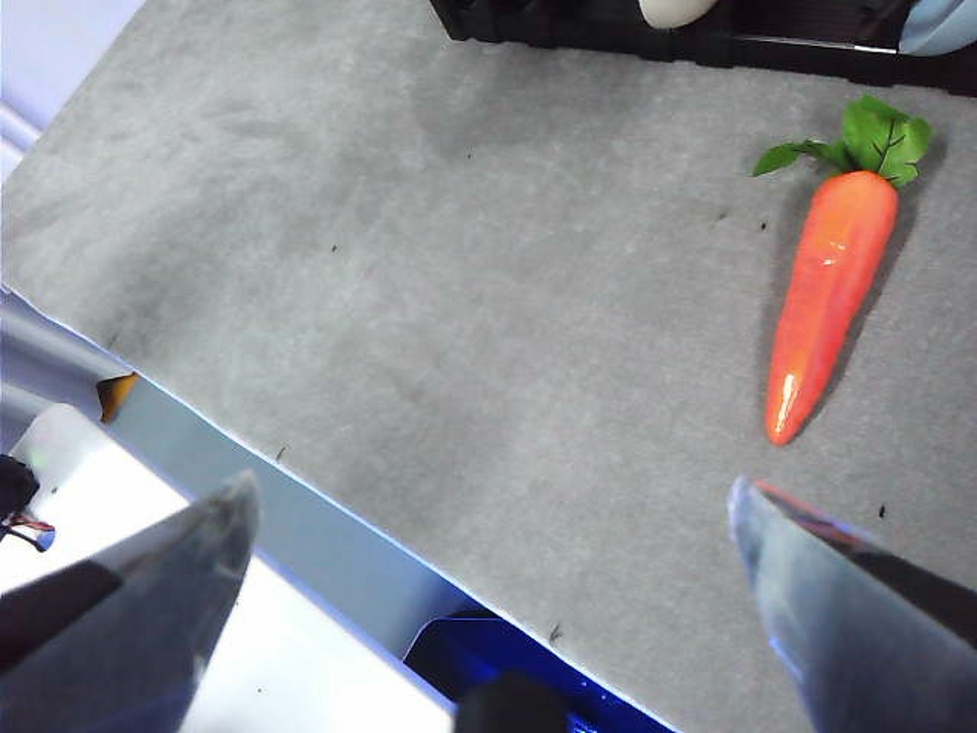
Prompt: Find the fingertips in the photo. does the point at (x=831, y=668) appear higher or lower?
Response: Lower.

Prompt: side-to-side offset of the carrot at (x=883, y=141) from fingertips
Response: Right: 19.4 cm.

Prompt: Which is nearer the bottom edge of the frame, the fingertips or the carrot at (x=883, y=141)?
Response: The fingertips.

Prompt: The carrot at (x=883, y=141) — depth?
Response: 34.9 cm.

